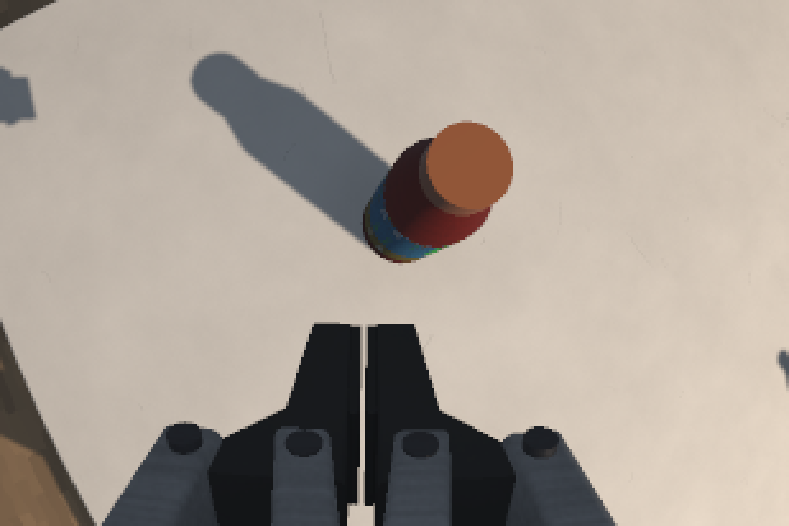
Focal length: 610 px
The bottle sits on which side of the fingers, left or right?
right
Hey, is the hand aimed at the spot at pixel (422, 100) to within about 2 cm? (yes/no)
no
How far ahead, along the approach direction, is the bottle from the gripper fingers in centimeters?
9.9 cm
